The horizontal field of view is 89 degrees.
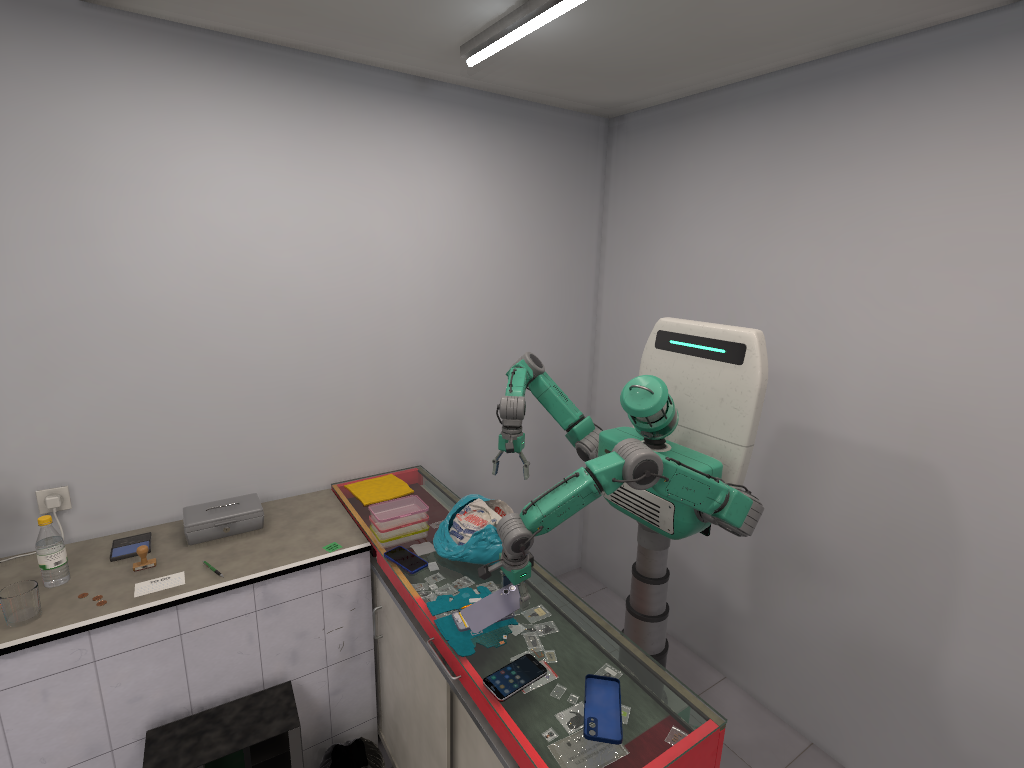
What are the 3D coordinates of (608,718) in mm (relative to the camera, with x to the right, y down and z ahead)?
(211, 731, 1141)

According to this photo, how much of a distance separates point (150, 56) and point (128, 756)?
2154 millimetres

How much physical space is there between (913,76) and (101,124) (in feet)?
8.297

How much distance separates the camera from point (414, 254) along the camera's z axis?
89.56 inches

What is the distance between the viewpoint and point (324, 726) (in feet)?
6.253

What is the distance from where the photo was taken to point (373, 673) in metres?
1.974

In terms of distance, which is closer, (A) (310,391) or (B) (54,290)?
(B) (54,290)

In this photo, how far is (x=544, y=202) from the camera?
258.4 centimetres

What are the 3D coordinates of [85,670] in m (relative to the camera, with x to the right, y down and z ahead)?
(-1.183, 0.795, 1.449)

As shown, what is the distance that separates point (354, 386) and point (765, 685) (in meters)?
2.217

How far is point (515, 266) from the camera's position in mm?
2570

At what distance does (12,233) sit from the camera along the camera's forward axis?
1.573m

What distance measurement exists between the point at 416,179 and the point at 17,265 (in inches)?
53.61

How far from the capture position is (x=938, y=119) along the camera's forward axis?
157.8 centimetres

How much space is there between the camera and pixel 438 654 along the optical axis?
4.787 feet

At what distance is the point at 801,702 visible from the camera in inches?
84.80

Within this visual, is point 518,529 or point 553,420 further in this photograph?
point 553,420

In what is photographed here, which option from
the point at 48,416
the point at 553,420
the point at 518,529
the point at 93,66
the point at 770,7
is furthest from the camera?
the point at 553,420

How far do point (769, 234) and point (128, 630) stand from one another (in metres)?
2.531

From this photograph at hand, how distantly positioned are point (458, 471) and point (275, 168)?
1550 mm

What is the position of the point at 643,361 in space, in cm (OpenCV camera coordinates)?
(45.1, -7.7, 179.2)

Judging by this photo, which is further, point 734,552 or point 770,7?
point 734,552

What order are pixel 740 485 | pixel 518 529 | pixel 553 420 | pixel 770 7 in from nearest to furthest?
pixel 518 529
pixel 740 485
pixel 770 7
pixel 553 420
